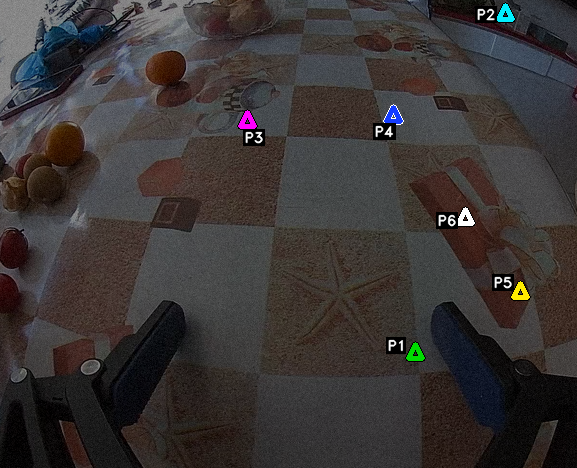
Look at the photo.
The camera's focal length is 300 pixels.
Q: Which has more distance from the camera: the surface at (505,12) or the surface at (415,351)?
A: the surface at (505,12)
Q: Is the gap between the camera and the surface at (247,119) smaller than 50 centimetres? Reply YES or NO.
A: YES
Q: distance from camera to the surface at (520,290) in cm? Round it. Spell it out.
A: eleven centimetres
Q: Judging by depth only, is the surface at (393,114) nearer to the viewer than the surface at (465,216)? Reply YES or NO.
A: NO
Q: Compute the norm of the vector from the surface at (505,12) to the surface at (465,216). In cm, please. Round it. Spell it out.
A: two hundred twenty-nine centimetres
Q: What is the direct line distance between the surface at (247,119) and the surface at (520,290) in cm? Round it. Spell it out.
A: nineteen centimetres
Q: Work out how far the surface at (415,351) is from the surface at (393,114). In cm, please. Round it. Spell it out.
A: fifteen centimetres
